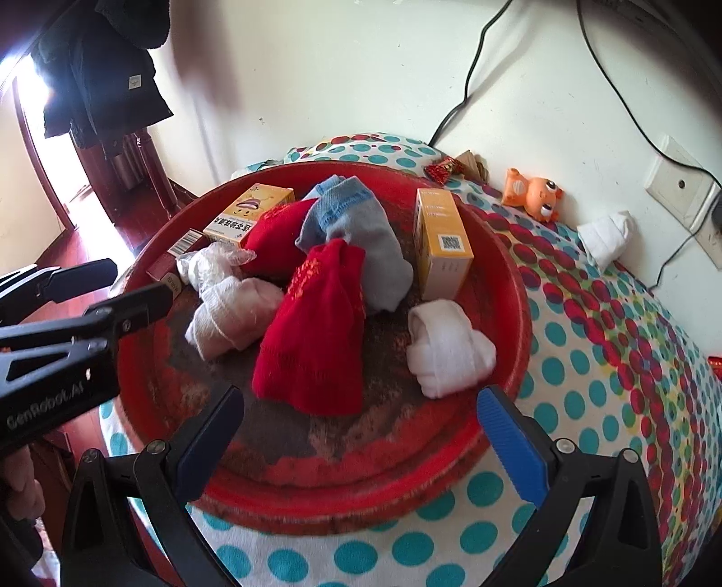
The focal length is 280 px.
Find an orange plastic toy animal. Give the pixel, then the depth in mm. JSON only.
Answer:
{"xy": [535, 192], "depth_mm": 262}

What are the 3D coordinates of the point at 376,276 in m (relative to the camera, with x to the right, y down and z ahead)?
(0.011, -0.020, 0.181)

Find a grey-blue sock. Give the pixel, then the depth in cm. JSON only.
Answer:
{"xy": [361, 235], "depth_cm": 17.3}

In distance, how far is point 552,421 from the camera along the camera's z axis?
0.155 m

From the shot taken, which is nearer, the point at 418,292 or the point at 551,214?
the point at 418,292

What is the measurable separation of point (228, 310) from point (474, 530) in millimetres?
206

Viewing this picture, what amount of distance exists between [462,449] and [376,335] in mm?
101

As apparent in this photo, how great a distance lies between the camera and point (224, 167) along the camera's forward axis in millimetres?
805

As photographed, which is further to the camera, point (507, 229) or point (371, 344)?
point (507, 229)

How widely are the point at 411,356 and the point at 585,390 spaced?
0.162 metres

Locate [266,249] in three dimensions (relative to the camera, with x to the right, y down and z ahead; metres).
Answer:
(-0.065, -0.040, 0.182)

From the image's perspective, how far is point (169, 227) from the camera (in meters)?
0.217

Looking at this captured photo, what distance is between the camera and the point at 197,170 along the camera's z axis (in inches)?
38.89

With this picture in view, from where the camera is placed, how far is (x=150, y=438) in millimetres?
120

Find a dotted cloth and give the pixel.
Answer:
(600, 361)

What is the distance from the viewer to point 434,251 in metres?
0.177

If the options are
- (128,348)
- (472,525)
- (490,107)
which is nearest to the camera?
(472,525)

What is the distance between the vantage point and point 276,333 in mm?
138

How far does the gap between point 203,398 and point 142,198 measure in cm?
220.5

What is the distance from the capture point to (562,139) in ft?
0.723
